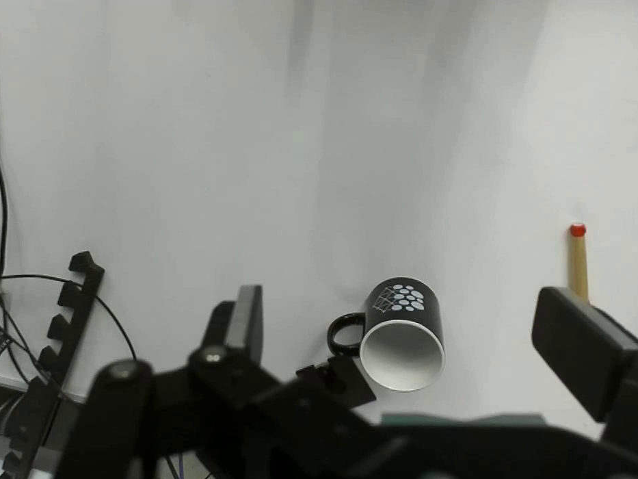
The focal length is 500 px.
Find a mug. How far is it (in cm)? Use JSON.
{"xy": [403, 356], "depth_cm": 52.0}
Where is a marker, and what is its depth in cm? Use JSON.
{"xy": [579, 263], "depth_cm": 52.5}
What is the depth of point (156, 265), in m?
0.651
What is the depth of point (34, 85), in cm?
59.7
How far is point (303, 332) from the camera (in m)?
0.638
